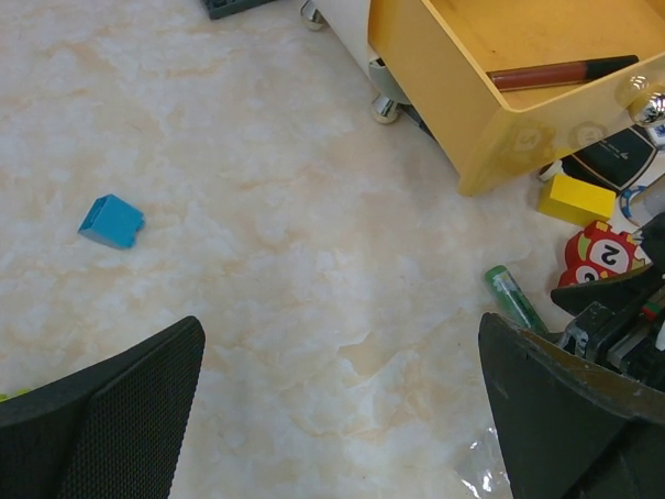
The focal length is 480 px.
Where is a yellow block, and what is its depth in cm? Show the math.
Location: (577, 202)
Edges: (543, 190), (612, 213)
Span in pixels = sqrt((612 - 543)**2 + (213 - 190)**2) = 73 px
Actual span ~ 5.5 cm
Depth = focal length * actual span / span in pixels = 480 * 5.5 / 73 = 36.2 cm
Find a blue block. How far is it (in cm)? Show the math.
Location: (114, 220)
Edges: (90, 210), (134, 236)
Span in pixels = sqrt((134 - 90)**2 + (236 - 210)**2) = 51 px
Actual span ~ 3.6 cm
Depth = focal length * actual span / span in pixels = 480 * 3.6 / 51 = 33.9 cm
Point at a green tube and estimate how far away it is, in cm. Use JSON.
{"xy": [509, 296], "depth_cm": 35.1}
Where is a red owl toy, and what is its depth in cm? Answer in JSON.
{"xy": [599, 247], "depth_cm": 36.6}
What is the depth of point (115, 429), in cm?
9.1
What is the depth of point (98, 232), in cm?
34.9
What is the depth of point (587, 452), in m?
0.084
